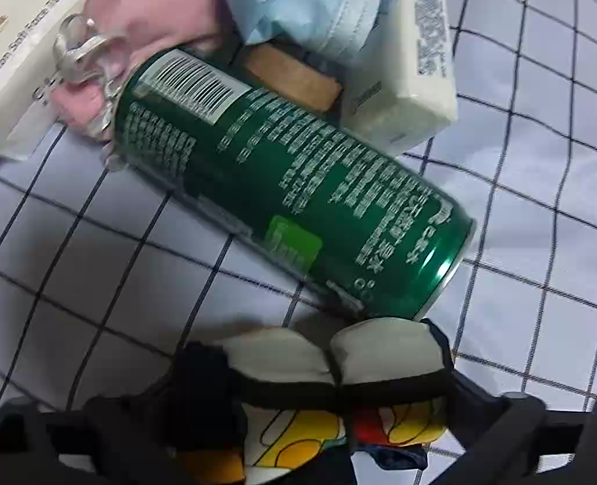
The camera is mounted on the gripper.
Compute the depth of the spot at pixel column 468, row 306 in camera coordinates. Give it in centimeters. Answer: about 15.9 cm
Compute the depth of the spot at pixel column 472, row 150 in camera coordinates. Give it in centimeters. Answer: about 17.5 cm
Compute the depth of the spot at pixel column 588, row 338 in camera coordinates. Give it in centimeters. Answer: about 15.3 cm
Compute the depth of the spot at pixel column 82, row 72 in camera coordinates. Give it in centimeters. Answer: about 13.3 cm
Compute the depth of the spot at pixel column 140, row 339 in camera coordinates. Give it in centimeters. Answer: about 15.4 cm
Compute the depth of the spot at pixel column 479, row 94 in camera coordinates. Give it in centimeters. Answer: about 18.0 cm
